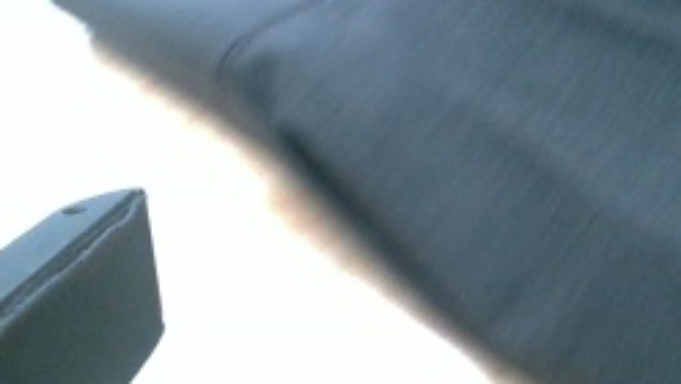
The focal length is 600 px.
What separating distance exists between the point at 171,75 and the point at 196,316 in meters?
0.127

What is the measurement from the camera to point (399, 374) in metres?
0.192

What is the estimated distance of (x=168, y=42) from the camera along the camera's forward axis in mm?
289

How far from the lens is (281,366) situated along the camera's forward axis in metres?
0.200

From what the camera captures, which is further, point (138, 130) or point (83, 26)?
point (83, 26)

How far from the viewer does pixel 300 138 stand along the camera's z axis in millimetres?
245

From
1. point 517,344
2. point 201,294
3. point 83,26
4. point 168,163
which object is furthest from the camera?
point 83,26

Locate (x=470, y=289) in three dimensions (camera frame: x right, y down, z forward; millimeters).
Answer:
(45, 33, 199)

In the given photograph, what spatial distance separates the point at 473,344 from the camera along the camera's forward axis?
193 mm

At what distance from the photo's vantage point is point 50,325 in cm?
7.2

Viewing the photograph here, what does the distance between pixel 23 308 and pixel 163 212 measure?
182mm

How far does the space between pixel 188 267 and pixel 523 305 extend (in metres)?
0.124

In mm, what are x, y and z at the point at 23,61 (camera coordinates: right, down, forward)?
(-158, -65, 318)

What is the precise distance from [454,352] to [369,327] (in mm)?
30

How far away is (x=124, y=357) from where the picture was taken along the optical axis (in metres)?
0.088

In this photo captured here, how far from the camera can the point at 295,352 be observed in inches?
7.96

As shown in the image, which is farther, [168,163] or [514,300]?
[168,163]
